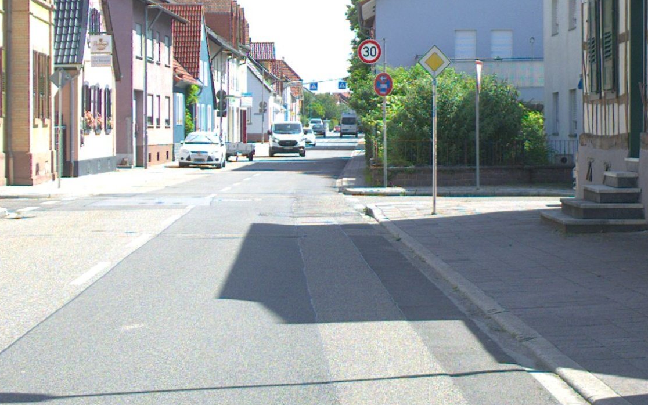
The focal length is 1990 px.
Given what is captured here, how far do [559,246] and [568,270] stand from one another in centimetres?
398

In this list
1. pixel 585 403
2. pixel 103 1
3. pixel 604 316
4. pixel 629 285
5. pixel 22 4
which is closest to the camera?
pixel 585 403

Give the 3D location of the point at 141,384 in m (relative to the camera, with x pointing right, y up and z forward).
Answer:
(-1.06, -1.05, 11.58)

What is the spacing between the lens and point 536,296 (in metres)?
17.6

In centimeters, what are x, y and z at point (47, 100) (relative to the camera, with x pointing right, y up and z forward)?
(-735, 271, 5273)

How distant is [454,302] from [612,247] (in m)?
6.55

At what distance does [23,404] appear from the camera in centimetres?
1083

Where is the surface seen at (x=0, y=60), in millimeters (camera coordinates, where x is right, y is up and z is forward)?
(-7962, 3486, 48832)

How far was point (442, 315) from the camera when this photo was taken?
16.2 meters

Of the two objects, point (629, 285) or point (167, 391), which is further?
point (629, 285)

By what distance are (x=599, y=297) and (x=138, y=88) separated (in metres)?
61.8

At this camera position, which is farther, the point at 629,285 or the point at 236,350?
the point at 629,285

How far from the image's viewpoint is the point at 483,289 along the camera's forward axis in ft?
60.4

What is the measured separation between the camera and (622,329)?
47.7 feet

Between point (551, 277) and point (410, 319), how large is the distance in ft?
13.9

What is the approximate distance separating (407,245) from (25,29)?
28244 millimetres

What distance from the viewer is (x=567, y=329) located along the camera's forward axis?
14.7m

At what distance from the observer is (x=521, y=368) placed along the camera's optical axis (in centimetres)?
1258

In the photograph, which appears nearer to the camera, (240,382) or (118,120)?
(240,382)

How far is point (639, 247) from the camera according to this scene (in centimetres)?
2312

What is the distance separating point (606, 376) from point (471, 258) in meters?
10.6

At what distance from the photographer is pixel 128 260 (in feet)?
74.1

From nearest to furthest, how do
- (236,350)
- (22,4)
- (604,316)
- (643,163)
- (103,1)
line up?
(236,350) < (604,316) < (643,163) < (22,4) < (103,1)
